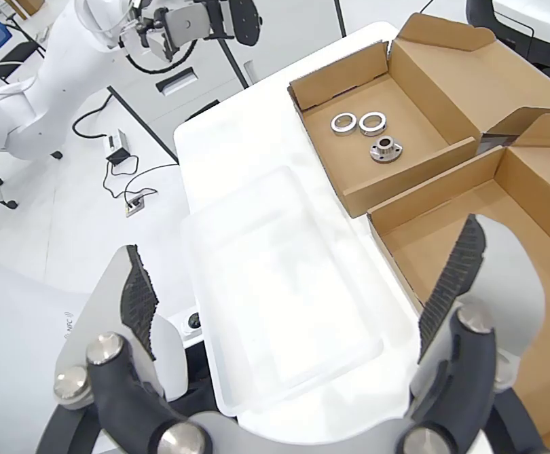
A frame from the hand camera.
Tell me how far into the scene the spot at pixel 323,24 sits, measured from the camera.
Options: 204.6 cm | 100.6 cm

100.6 cm

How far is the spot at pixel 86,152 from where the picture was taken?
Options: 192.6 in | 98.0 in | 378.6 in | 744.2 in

98.0 in

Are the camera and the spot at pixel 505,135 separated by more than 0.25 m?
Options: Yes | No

Yes

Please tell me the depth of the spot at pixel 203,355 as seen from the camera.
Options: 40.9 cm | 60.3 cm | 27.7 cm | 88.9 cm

60.3 cm

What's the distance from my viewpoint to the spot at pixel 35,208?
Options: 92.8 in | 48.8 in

92.8 in

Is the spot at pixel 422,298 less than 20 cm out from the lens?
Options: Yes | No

No

